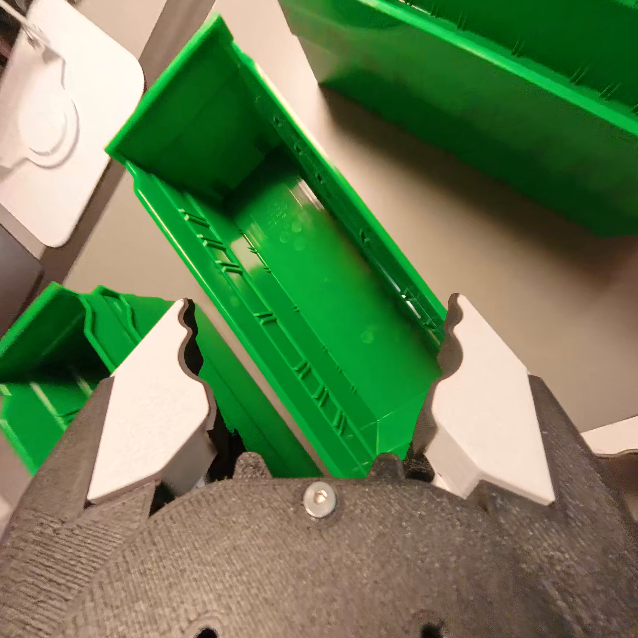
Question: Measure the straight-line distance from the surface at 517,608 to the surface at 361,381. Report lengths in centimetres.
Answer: approximately 20.6 cm

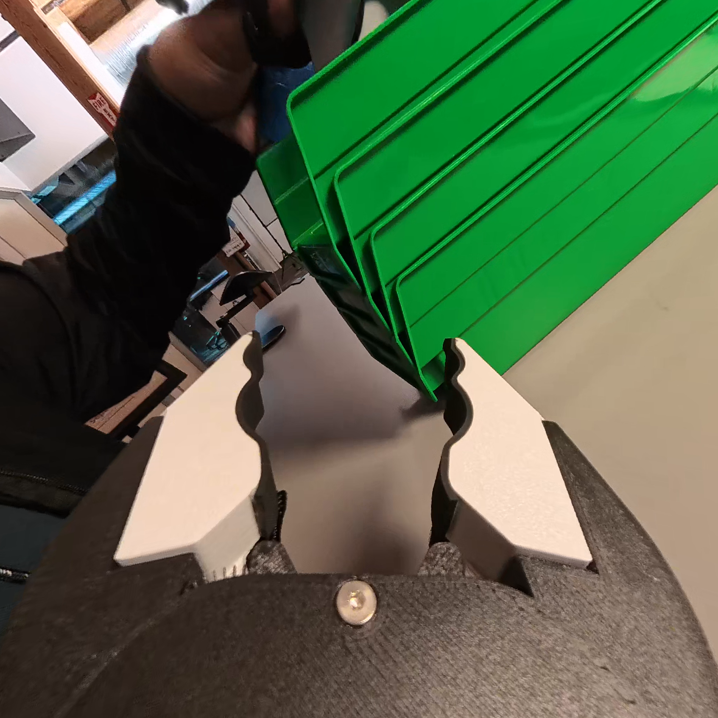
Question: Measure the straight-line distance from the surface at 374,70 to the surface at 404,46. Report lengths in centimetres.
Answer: approximately 1.5 cm

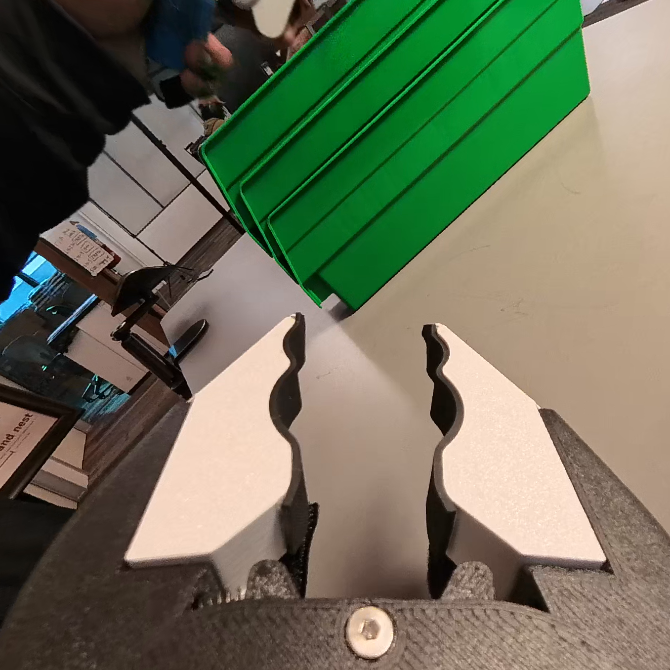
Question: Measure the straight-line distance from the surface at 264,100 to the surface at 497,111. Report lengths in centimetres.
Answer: approximately 17.3 cm

